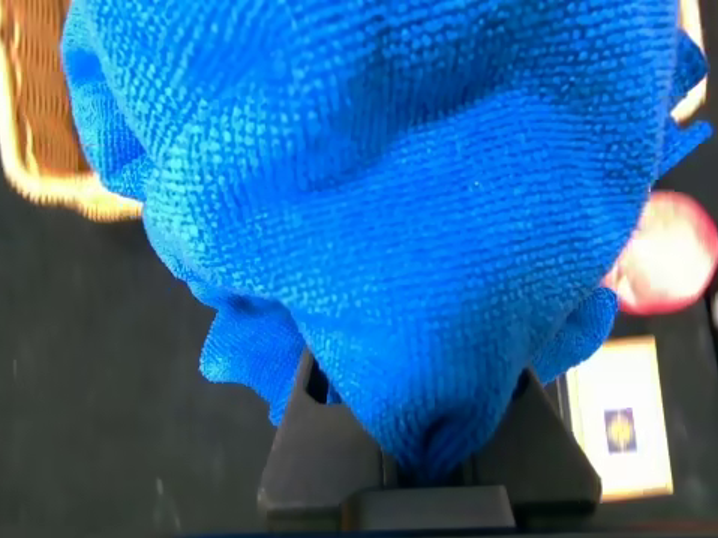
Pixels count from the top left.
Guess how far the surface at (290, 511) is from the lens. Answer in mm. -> 68
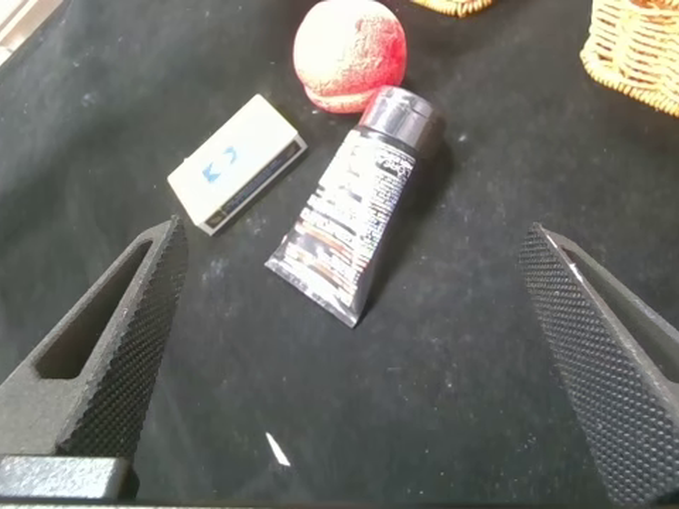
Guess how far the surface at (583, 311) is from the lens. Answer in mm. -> 98
